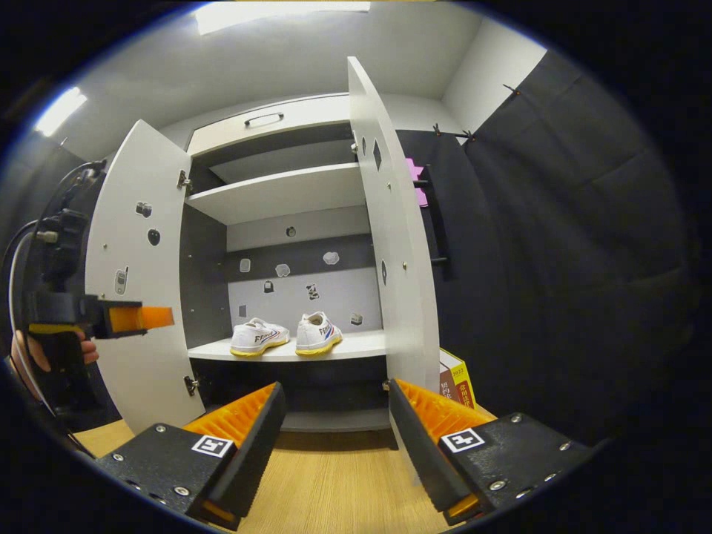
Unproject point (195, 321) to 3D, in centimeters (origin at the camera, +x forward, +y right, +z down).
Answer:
(51.2, -42.6, 16.5)

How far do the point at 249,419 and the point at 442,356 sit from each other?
19.76 inches

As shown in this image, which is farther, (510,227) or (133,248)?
(510,227)

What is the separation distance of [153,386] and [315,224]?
0.718 m

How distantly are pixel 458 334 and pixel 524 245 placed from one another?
0.491 m

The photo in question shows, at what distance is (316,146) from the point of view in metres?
0.636

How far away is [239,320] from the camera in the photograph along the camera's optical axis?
72.6 centimetres

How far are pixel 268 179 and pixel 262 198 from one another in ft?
0.361

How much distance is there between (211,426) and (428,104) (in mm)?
2545

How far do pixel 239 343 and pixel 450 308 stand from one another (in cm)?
75.6

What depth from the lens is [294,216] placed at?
787mm

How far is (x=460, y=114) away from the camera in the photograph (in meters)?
1.501

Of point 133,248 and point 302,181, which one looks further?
point 302,181

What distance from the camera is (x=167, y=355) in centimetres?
35.8

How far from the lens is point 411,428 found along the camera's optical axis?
0.091 meters

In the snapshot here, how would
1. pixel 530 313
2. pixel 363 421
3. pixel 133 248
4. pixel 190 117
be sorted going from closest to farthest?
1. pixel 133 248
2. pixel 363 421
3. pixel 530 313
4. pixel 190 117

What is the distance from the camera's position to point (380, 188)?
0.301 metres

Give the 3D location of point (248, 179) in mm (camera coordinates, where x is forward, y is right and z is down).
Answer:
(741, -382, -367)

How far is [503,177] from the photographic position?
844 millimetres

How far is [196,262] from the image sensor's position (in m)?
0.556

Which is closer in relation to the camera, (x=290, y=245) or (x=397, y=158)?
(x=397, y=158)

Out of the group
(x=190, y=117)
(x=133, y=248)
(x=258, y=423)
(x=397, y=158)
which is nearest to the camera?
(x=258, y=423)

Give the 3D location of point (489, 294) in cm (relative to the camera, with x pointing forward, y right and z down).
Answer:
(85.8, 54.9, 12.4)
